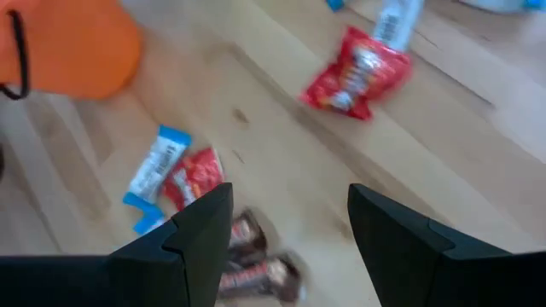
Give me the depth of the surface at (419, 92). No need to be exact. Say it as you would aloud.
twenty-three centimetres
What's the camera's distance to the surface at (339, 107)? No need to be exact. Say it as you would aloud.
twenty-three centimetres
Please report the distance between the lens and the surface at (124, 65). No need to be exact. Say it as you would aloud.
thirty centimetres
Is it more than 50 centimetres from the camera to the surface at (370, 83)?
nope
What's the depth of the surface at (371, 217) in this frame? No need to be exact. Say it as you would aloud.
nine centimetres
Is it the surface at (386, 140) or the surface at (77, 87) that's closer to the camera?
the surface at (386, 140)
